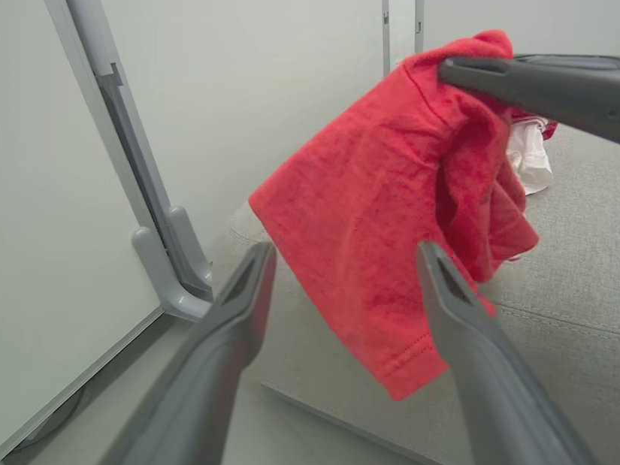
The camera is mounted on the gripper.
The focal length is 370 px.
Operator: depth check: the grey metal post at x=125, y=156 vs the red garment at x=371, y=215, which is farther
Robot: The grey metal post
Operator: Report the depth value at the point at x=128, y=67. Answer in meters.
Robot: 0.614 m
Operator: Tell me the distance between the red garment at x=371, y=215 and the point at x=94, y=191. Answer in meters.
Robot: 0.573 m
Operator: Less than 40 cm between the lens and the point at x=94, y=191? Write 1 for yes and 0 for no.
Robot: 0
